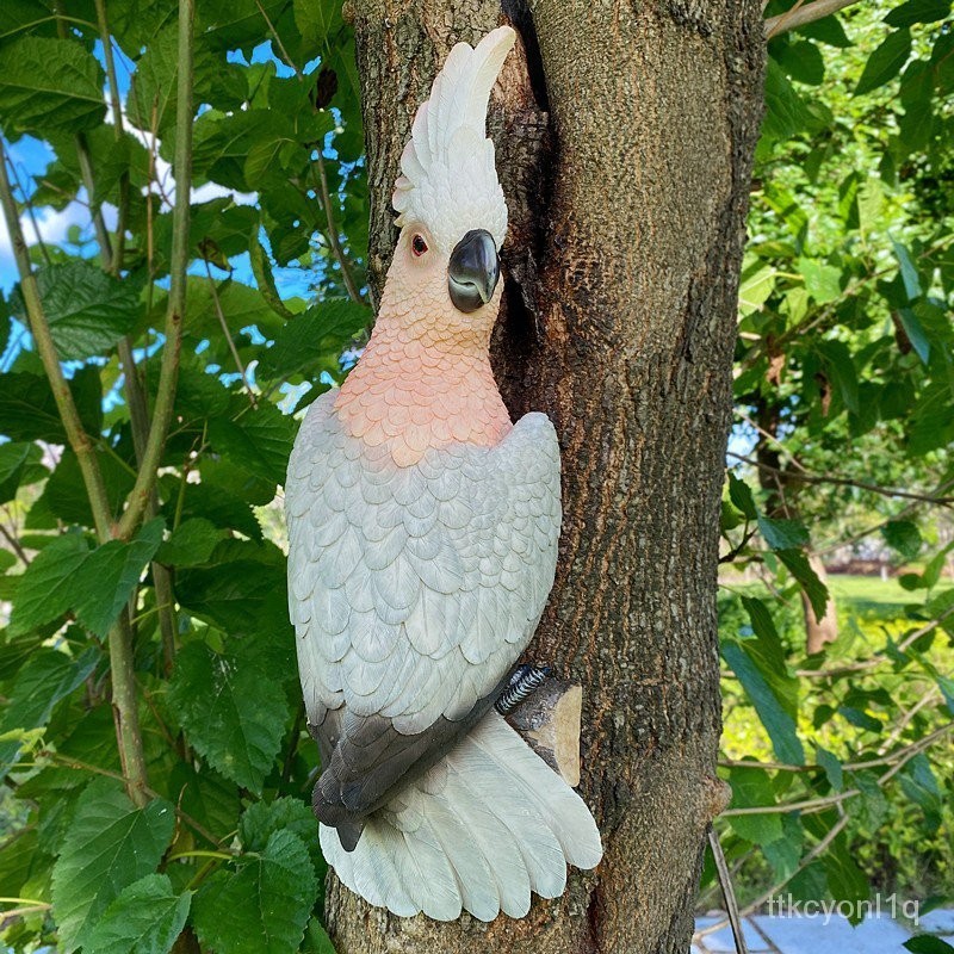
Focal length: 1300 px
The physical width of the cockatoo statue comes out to 0.091 m.
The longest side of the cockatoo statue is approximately 0.305 m.
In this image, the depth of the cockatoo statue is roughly 0.446 m.
